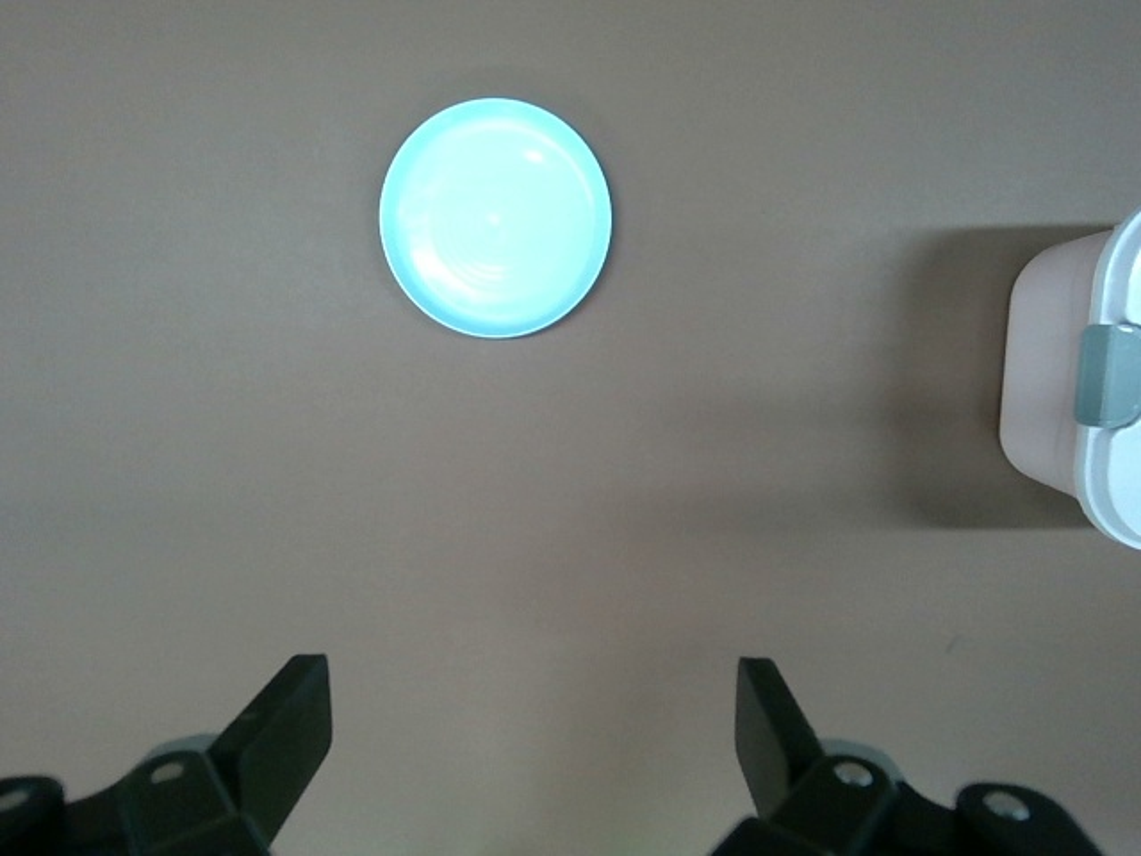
(1) Determine the physical width of the blue plate.
(a) 40 mm (b) 86 mm (c) 19 mm (d) 185 mm
Solution: d
